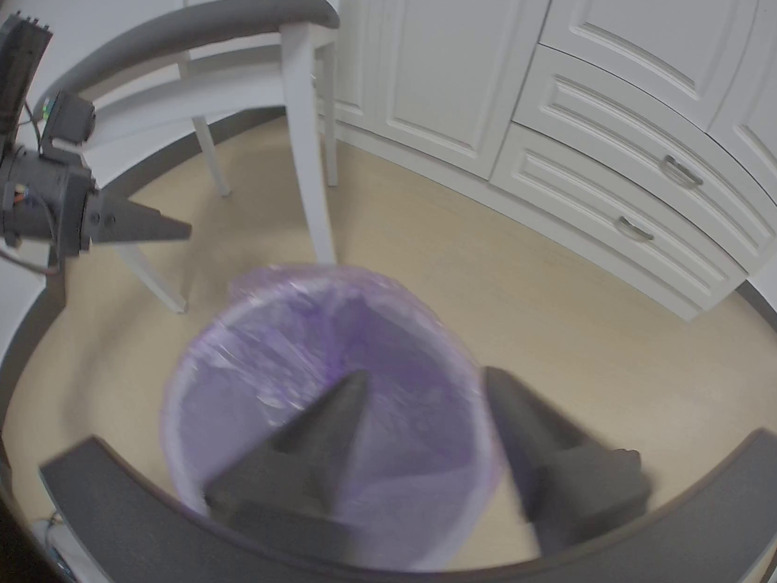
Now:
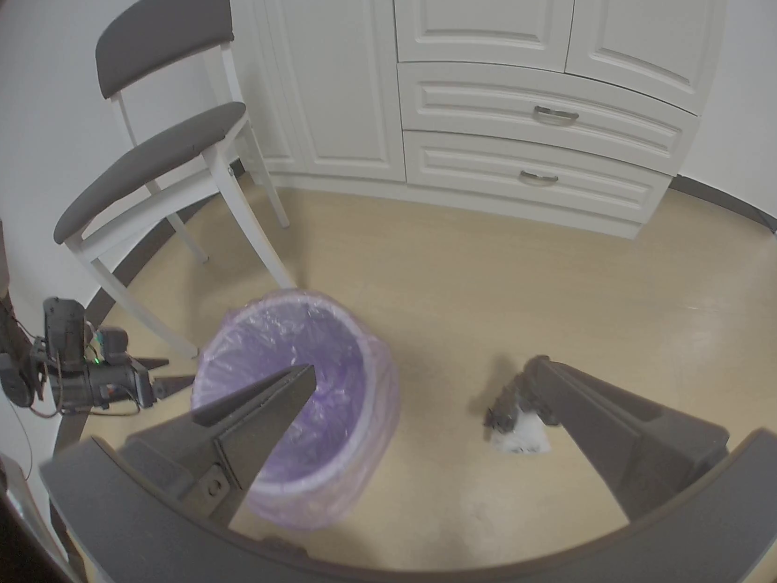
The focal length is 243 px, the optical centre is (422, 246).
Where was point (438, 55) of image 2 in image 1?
[589, 55]
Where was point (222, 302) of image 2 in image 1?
[232, 252]
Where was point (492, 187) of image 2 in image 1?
[582, 221]
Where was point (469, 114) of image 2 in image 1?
[596, 134]
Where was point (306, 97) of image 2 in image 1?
[407, 45]
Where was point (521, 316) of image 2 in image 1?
[582, 379]
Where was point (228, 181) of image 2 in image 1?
[306, 89]
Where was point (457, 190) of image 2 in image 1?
[541, 210]
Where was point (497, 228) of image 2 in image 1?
[570, 267]
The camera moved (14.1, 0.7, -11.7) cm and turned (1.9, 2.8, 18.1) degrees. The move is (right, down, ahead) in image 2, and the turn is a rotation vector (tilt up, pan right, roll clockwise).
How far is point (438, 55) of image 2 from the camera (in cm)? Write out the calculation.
Match in image 1: (589, 55)
Lens distortion: too large to triangulate
Estimated depth ≈ 48.4 cm
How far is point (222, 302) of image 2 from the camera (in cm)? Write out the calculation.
Match in image 1: (232, 252)
Lens distortion: too large to triangulate
Estimated depth ≈ 55.9 cm
